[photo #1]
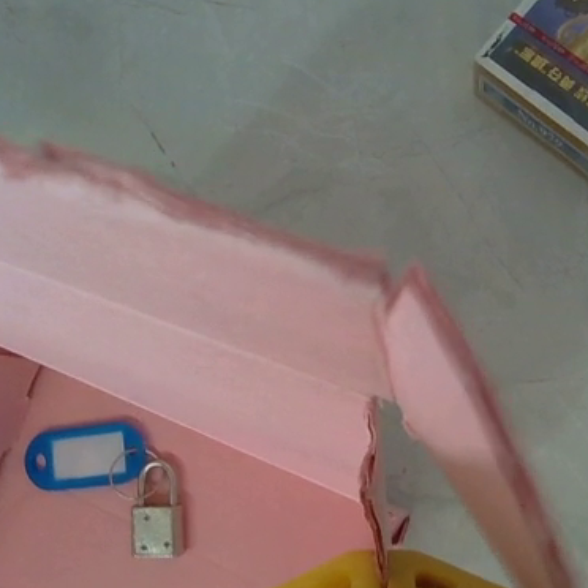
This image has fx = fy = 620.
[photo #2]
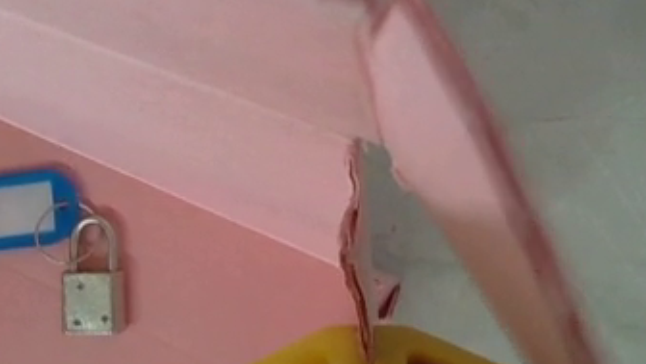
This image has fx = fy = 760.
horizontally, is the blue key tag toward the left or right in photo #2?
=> left
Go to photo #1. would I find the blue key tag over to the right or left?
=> left
